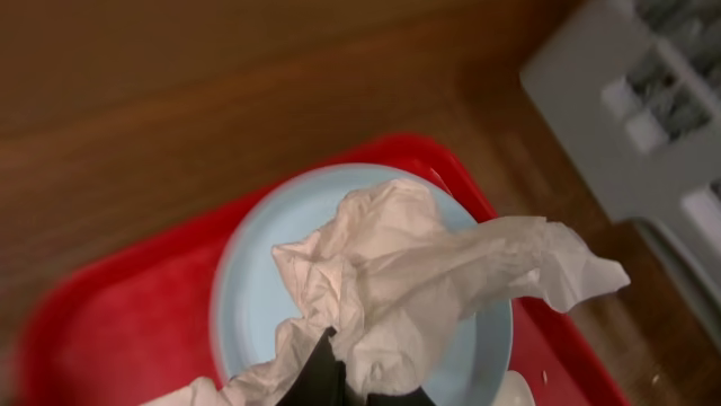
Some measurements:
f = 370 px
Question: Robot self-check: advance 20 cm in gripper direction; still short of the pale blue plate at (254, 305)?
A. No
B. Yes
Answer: A

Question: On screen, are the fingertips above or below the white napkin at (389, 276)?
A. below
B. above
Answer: A

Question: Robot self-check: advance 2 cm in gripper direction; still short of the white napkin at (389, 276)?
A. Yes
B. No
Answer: B

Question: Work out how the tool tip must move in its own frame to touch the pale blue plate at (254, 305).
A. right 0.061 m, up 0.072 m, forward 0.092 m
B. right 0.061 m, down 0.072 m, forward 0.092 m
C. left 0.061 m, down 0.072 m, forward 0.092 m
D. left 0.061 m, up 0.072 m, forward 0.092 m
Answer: C

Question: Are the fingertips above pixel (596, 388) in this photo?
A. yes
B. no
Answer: A

